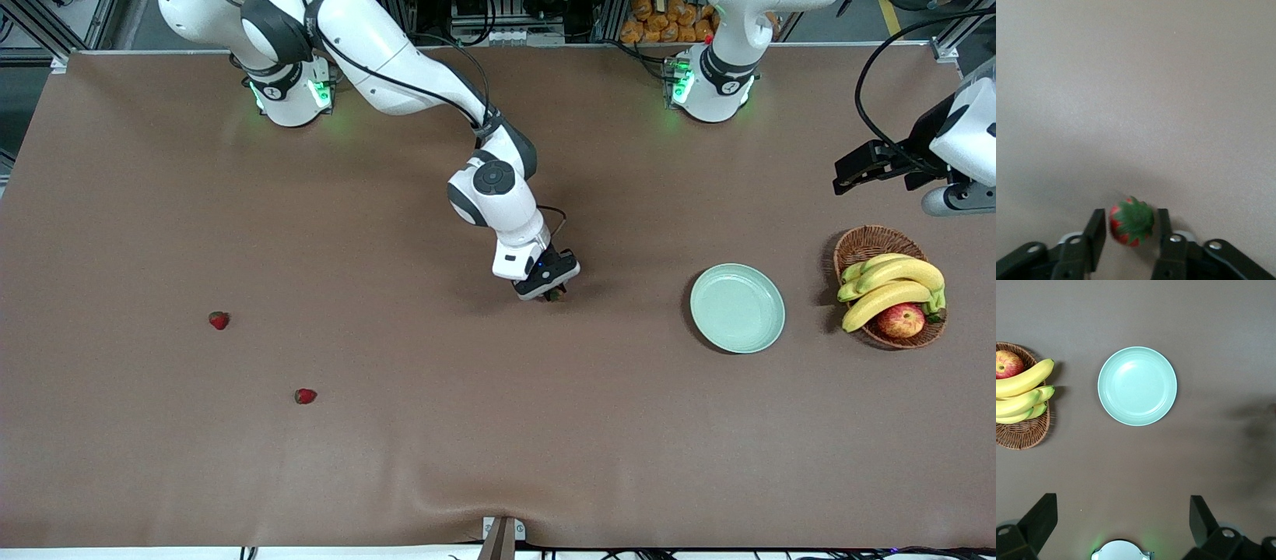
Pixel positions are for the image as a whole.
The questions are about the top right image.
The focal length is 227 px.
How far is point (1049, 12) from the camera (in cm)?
25.3
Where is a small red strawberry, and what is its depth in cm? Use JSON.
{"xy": [1131, 223], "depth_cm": 14.6}
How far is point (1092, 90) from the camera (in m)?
0.216
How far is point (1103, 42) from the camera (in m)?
0.227
